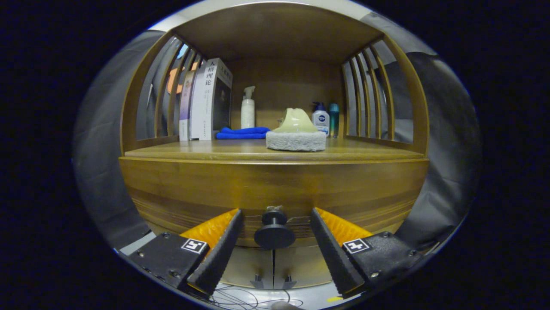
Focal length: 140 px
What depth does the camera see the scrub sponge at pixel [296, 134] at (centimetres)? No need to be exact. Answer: 14 cm.
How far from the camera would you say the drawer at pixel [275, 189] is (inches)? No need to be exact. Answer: 5 in.
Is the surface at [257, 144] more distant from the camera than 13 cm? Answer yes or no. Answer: Yes.
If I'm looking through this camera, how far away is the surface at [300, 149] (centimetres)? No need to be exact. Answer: 14 cm.
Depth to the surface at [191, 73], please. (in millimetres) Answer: 262 mm.
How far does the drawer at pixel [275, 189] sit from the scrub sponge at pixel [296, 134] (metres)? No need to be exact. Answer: 0.07 m.
